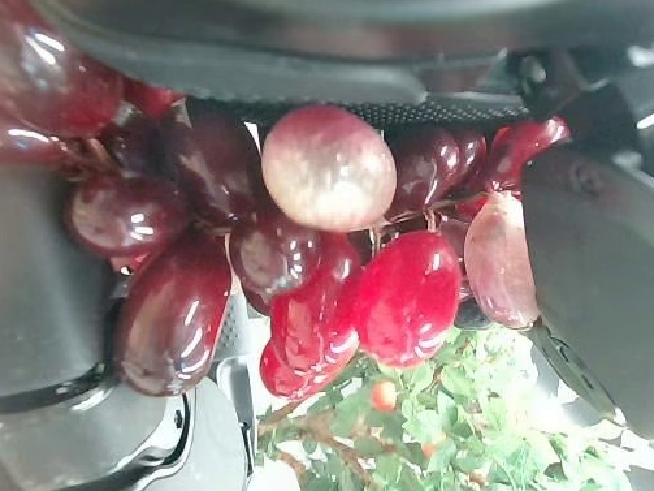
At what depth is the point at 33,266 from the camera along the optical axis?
3.33 inches

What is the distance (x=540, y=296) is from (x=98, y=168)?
9.6cm

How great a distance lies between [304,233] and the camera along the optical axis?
3.28 inches

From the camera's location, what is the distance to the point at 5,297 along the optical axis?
0.283 ft

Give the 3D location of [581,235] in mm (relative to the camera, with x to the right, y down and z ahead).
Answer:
(45, -2, 65)

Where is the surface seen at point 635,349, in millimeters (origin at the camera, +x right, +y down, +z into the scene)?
(53, 18, 63)

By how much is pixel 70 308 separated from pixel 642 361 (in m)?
0.110

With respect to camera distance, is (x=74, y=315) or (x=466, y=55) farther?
(x=74, y=315)

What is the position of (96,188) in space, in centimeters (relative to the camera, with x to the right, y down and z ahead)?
(-4.5, -1.1, 8.3)

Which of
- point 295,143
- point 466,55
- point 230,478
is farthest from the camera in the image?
point 230,478

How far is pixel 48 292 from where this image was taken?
0.282ft

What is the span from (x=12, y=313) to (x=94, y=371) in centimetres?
2.0

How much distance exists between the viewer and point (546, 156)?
0.065 meters

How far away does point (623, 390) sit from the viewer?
2.70 inches

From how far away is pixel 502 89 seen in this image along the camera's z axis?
0.228 ft

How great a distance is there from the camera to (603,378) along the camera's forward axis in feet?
0.237

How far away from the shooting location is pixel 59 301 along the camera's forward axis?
8.7 centimetres

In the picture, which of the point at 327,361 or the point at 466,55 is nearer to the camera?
the point at 466,55

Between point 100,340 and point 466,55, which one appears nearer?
point 466,55

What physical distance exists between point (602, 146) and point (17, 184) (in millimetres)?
105

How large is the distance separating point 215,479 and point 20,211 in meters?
0.106

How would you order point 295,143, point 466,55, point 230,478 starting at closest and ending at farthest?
point 466,55, point 295,143, point 230,478

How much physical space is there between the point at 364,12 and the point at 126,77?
0.046 m
